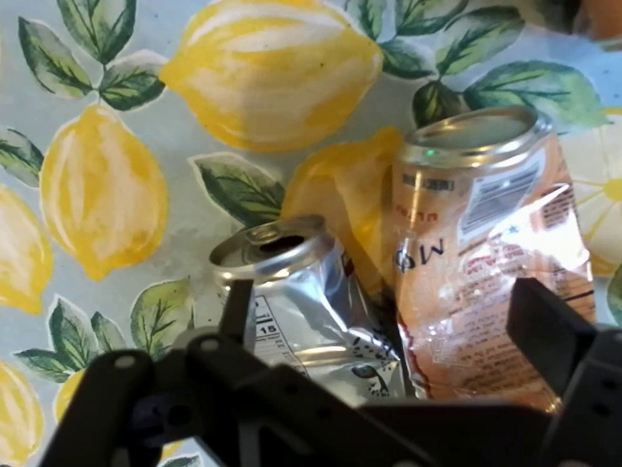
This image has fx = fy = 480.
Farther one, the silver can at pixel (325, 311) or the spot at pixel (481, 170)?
The silver can at pixel (325, 311) is the farther one.
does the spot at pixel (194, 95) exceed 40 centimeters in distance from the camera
nope
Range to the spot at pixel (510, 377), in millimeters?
210 millimeters or so.
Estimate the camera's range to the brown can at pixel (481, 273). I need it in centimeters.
Looks like 20.1 centimeters.
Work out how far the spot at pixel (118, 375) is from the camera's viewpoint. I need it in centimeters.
It's 10.1 centimeters away.
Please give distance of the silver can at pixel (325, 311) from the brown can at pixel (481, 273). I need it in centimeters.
Somewhere around 6.7 centimeters.
